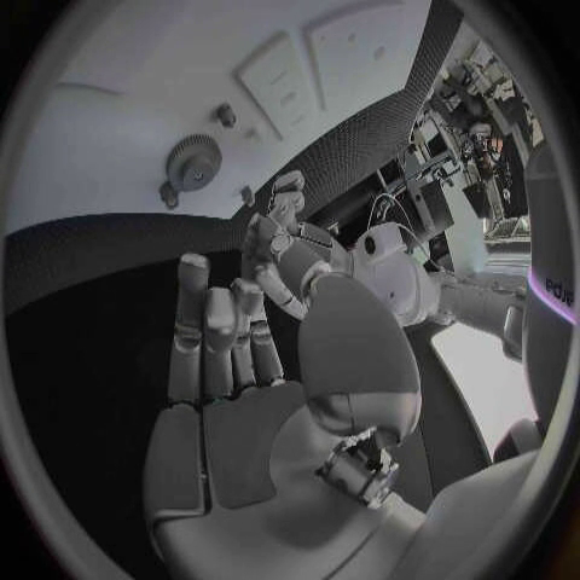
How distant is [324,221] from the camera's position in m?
1.42

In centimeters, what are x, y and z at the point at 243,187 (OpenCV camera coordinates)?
(-6.9, -13.5, 24.5)

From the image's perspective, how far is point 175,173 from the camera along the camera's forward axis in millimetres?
125

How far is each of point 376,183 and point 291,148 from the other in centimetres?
125.8

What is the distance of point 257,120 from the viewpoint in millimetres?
139

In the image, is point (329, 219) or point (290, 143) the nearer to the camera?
point (290, 143)

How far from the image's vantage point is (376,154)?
0.38m

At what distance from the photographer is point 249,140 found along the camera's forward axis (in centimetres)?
16.1

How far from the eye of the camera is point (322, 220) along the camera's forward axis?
141.5 cm

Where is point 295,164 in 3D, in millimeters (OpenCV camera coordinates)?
(18, -184, 267)

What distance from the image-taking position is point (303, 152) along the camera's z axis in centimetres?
24.4

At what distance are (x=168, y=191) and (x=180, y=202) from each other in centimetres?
4.6

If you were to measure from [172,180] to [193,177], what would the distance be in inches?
0.94

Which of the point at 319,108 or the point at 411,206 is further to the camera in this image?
the point at 411,206

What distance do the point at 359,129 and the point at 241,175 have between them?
9.41 inches

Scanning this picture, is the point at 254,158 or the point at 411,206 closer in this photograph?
the point at 254,158

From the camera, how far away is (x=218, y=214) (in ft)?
0.89

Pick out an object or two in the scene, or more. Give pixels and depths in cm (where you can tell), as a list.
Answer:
- board [145, 109]
- small peg [226, 114]: 10.5 cm
- toothed grey wheel [192, 160]: 12.3 cm
